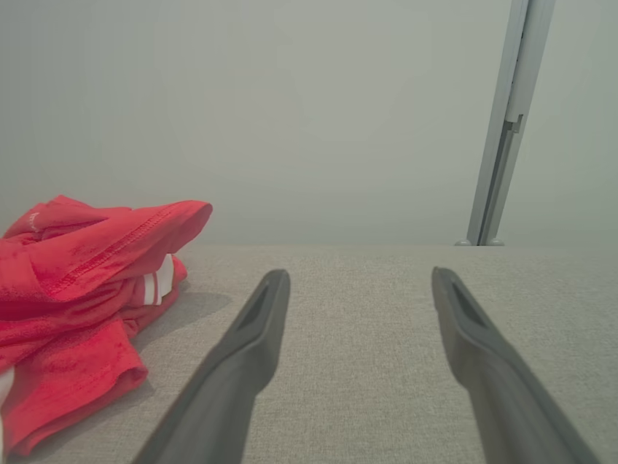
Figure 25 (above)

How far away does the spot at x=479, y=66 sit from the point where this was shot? 0.600 meters
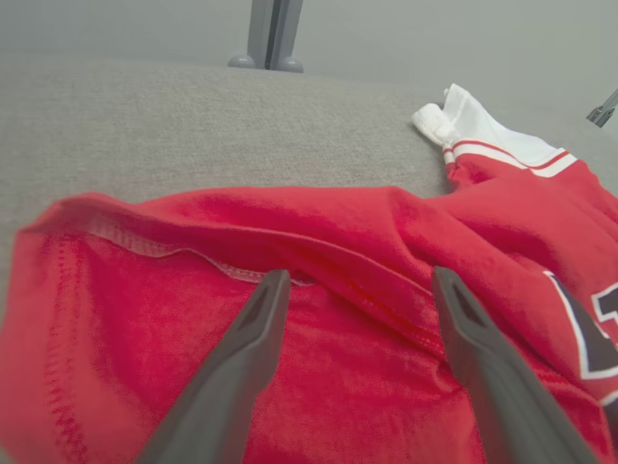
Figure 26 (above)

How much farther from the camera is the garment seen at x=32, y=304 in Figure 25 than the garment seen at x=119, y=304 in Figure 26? 0.122 meters
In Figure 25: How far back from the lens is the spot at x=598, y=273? 0.362 meters
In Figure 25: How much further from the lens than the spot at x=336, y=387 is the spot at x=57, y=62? 0.399 meters
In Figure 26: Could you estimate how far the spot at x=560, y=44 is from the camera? 0.698 meters
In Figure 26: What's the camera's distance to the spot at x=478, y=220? 0.134 meters
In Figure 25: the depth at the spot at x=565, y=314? 0.292 meters
